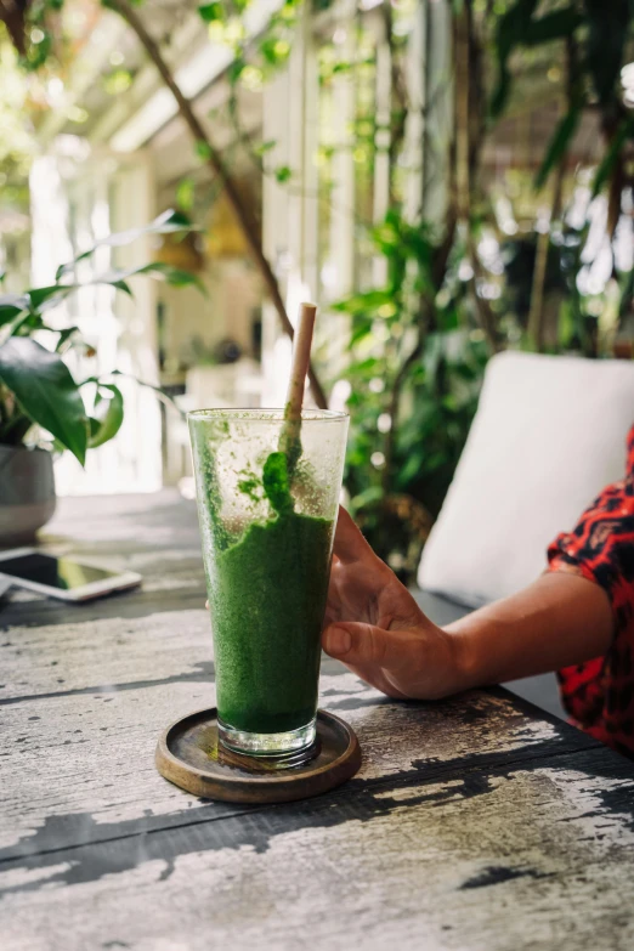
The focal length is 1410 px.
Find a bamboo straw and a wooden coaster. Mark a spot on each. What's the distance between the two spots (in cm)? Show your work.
Bamboo straw: pixel (298, 385), depth ≈ 65.1 cm
Wooden coaster: pixel (253, 773), depth ≈ 65.4 cm
Offset across the image ≈ 18.1 cm
Depth offset = 65.4 − 65.1 = 0.3 cm
Distance = √(offset across the image² + depth offset²) = √(18.1² + 0.3²) = 18.1 cm
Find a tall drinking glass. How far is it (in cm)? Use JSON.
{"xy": [266, 565], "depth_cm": 64.7}
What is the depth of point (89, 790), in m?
0.648
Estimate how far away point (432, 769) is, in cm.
67.3
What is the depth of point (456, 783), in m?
0.657
